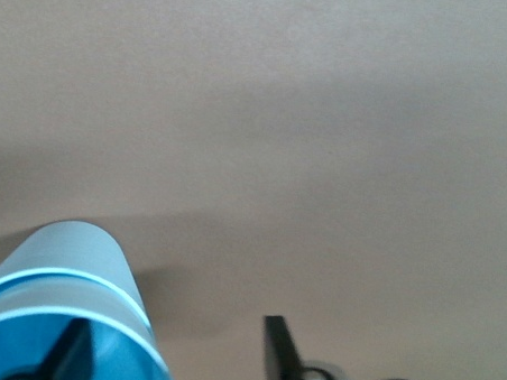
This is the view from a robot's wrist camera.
Tell me how the hand must move, in its own frame, to be at the brighter blue cup. Use cm.
3.8 cm left; 2.7 cm up; 1.1 cm back
